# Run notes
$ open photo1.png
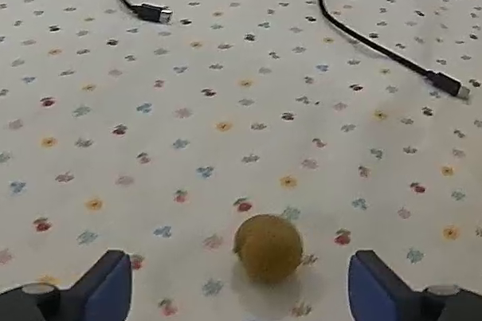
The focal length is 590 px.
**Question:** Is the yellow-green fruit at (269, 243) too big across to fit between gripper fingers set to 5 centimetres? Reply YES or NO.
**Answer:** NO.

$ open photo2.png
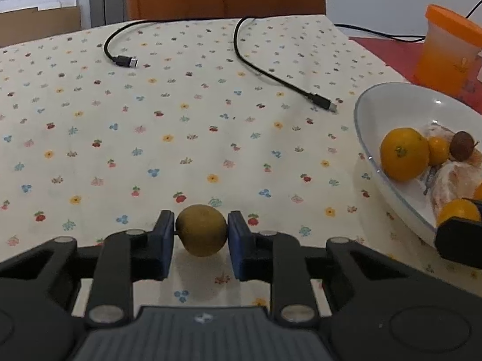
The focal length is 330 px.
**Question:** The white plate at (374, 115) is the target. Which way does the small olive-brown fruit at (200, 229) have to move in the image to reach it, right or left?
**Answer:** Right.

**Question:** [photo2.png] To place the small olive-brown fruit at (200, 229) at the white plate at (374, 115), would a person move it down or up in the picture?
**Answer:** Up.

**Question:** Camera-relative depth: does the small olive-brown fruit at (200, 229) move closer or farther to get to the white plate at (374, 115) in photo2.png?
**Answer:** Farther.

